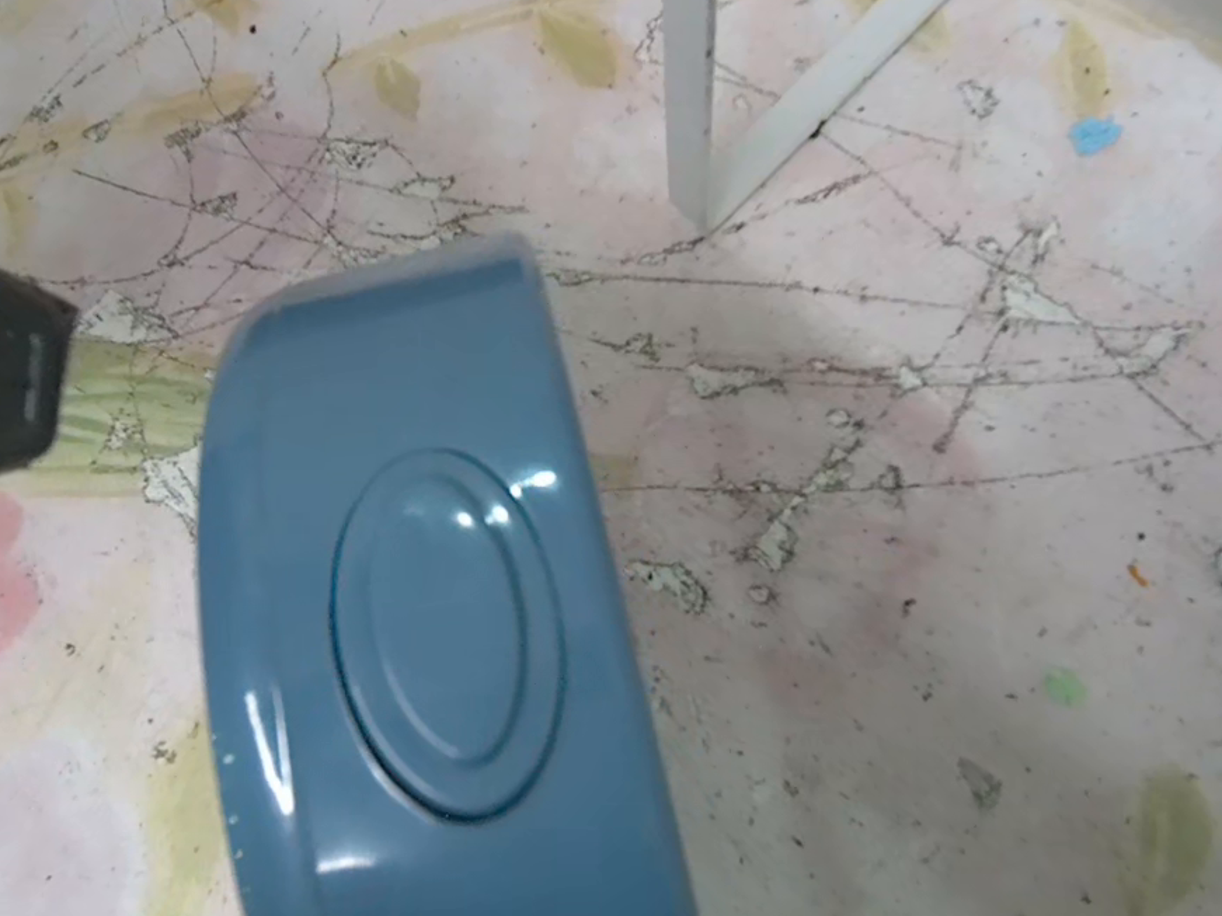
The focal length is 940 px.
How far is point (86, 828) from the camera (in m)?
0.217
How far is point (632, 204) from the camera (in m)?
0.231
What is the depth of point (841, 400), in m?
0.209
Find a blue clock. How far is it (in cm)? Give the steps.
Location: (446, 737)
Edge pixels: (225, 810), (649, 711)
Apparent span = sqrt((649 - 225)^2 + (810 - 711)^2) = 435 px
Actual span ≈ 3.8 cm
Distance = focal length * actual span / apparent span = 940 * 3.8 / 435 = 8.2 cm
